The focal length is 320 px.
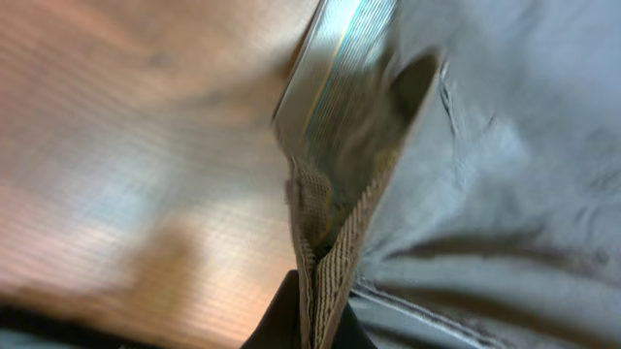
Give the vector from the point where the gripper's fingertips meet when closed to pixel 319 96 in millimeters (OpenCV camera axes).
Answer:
(6, -85, 109)

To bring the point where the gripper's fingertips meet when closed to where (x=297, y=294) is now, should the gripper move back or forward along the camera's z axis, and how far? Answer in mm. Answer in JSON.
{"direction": "back", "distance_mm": 19}

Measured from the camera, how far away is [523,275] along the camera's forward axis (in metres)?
0.27

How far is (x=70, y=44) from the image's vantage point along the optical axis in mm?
171

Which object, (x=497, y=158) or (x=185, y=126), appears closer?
(x=185, y=126)

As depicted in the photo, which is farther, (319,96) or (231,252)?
(231,252)

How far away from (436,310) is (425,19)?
22.3 cm

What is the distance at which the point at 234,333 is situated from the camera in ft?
0.90

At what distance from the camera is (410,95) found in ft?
0.70

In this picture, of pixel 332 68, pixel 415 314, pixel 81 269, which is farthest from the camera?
pixel 415 314

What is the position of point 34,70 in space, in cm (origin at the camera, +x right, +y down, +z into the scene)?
(-15.3, -5.8, 17.2)

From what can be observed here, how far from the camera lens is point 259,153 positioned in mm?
217

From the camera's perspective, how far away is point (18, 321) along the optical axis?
207 millimetres

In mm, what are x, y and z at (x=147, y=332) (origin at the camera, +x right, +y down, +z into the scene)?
(-134, 128, 255)

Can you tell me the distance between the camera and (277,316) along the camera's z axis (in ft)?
0.21

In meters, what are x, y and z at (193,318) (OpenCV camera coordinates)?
(-0.097, 0.118, 0.259)

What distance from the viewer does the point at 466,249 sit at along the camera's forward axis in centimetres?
25.9

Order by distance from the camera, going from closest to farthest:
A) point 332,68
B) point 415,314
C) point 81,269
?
point 332,68
point 81,269
point 415,314

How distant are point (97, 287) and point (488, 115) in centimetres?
31.2

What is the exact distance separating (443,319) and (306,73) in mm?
228

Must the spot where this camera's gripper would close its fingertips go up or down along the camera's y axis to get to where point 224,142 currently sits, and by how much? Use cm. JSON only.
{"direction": "up", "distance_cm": 5.6}

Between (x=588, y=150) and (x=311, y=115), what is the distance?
8.82 inches

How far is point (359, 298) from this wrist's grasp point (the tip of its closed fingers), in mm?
162

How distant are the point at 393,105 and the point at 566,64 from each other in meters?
0.12

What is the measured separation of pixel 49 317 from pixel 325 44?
0.913 feet

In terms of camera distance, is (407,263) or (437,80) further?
(407,263)

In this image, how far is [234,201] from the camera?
22.6 cm
